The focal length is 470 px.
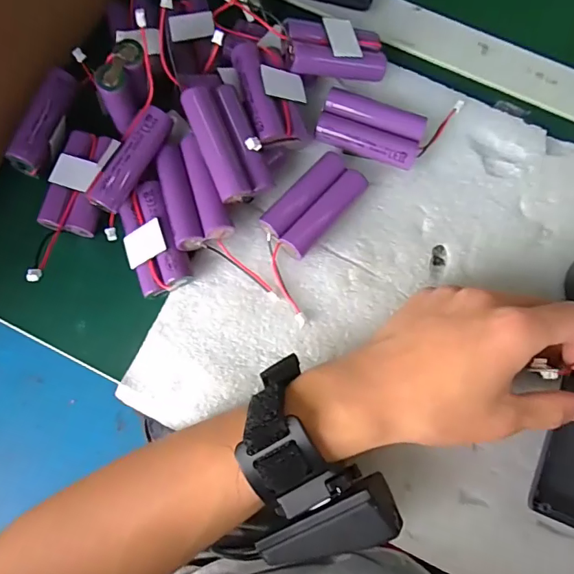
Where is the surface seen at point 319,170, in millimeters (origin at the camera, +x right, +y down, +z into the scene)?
(21, -73, 293)

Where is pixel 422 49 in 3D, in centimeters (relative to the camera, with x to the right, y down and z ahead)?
(10.0, -17.6, 34.7)

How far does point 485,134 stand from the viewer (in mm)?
316

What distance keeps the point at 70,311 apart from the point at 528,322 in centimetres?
26.3

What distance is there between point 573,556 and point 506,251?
175 millimetres

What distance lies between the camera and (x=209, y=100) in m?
0.269

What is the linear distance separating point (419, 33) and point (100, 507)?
377 millimetres

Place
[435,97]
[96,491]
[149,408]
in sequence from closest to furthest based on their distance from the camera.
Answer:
[96,491], [149,408], [435,97]

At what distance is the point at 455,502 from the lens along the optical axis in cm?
26.1

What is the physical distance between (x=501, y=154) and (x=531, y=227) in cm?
5.4

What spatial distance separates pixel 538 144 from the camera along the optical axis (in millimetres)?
316

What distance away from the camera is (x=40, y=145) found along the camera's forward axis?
0.295 meters

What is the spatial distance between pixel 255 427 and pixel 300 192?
144 millimetres

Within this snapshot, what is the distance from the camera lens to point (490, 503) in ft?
0.851

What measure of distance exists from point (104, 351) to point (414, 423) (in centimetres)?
18.7

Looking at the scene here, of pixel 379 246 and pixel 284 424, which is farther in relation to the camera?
pixel 379 246

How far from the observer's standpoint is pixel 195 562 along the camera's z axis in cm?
42.4

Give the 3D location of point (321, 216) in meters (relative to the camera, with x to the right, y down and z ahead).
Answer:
(0.021, -0.043, 0.286)

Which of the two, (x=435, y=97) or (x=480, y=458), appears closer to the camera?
(x=480, y=458)

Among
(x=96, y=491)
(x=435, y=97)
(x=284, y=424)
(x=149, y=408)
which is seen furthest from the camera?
(x=435, y=97)

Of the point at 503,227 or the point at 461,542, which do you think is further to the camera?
the point at 503,227

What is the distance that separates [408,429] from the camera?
0.219 meters

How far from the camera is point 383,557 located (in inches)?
17.56
